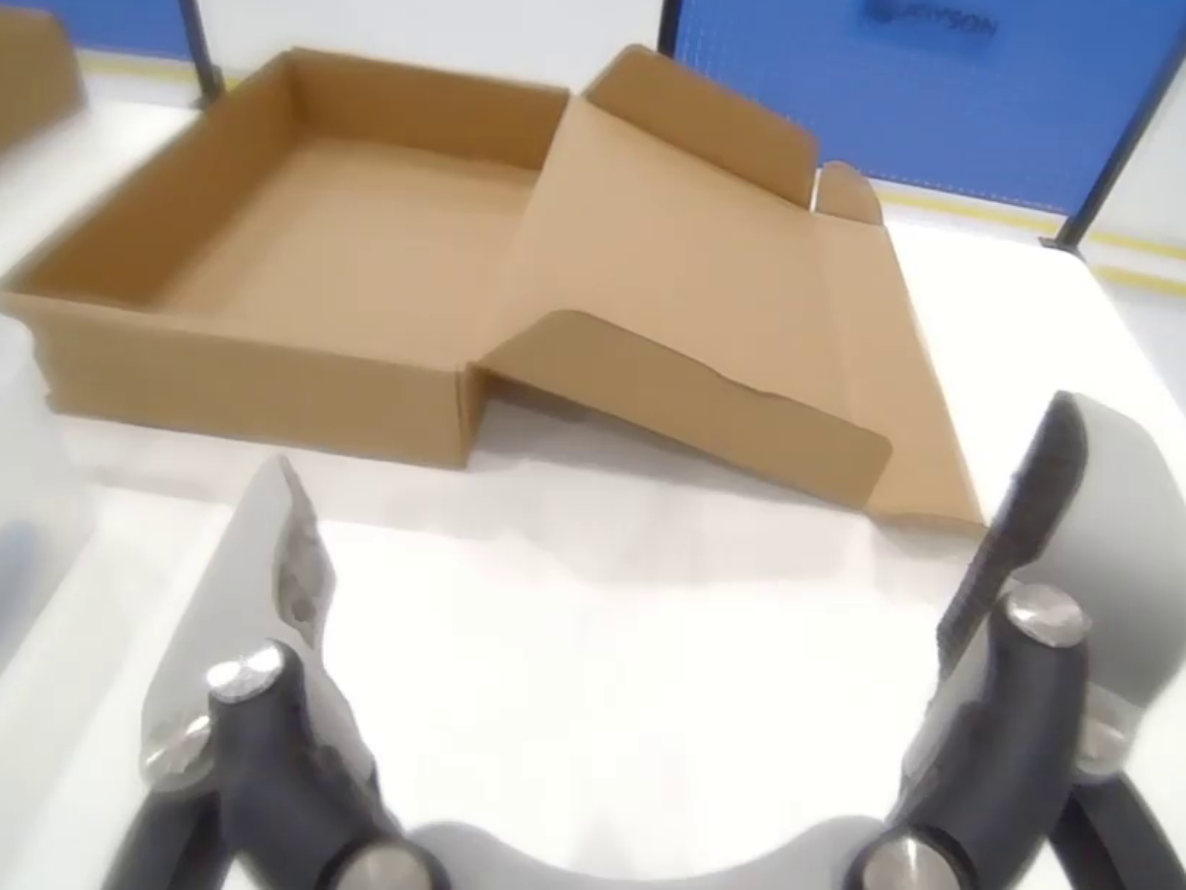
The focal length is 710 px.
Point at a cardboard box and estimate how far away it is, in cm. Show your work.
Pixel: (352, 244)
Opposite edges: (103, 204), (907, 301)
Apparent size = sqrt((907 - 103)^2 + (301 - 204)^2) = 810 px
Real size ≈ 49.0 cm
Depth = focal length * real size / apparent size = 710 * 49.0 / 810 = 43.0 cm
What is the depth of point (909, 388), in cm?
43.0
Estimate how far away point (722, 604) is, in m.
0.31
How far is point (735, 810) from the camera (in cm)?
25.4
